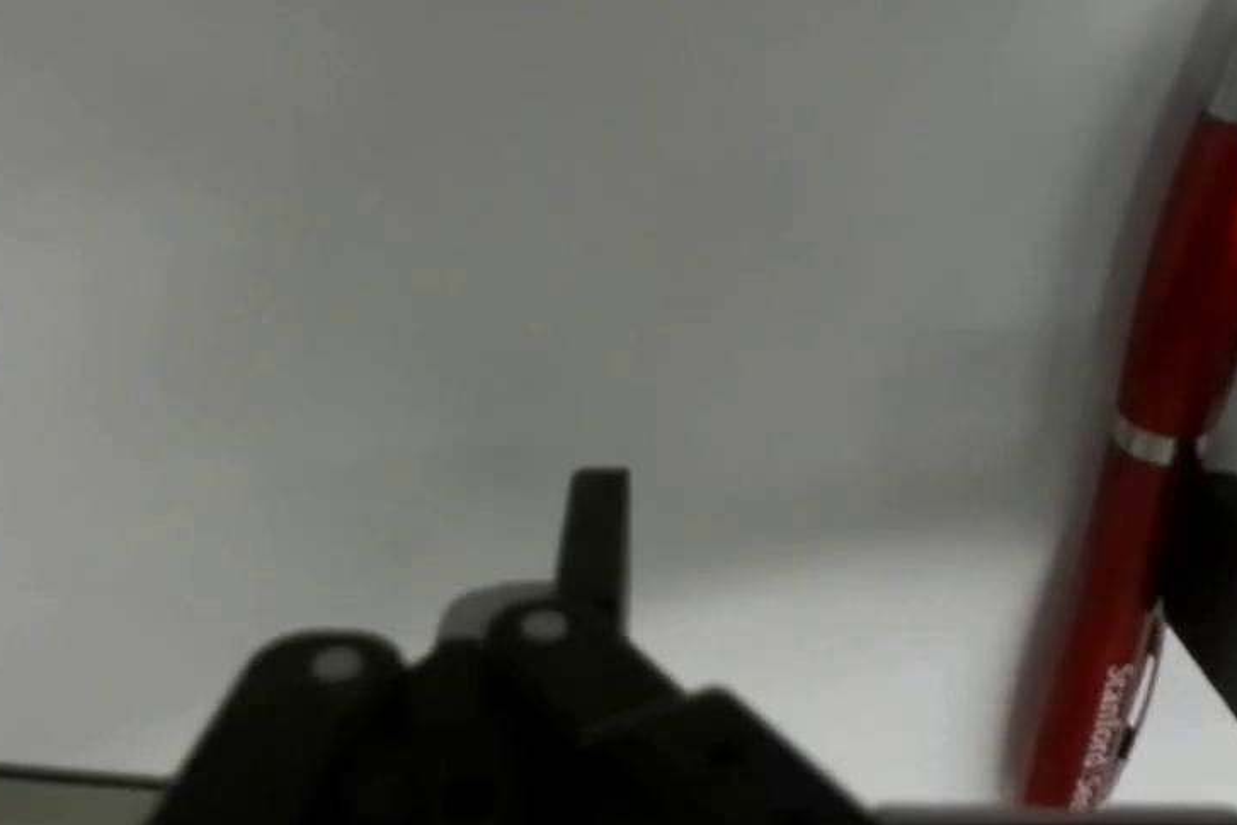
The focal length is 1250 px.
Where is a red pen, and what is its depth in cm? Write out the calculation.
Pixel: (1220, 223)
Edge pixels: (1124, 373), (1220, 401)
Size in the image = √((1220 - 1124)² + (401 - 373)²) = 100 px
Real size ≈ 1.2 cm
Distance from the camera = focal length × real size / size in the image = 1250 × 1.2 / 100 = 15.0 cm
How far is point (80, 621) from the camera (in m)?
0.21
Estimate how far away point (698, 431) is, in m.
0.17
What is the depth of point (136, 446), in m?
0.19
